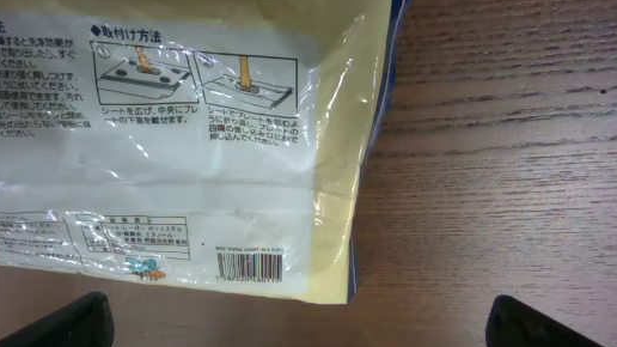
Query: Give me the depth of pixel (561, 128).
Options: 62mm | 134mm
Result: 134mm
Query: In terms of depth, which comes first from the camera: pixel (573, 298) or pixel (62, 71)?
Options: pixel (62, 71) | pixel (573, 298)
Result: pixel (62, 71)
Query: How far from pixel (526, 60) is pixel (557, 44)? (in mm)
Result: 9mm.
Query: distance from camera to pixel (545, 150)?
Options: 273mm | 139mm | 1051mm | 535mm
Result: 139mm
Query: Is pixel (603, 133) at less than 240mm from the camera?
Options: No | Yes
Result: Yes
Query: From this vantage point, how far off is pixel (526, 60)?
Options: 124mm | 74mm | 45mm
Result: 124mm
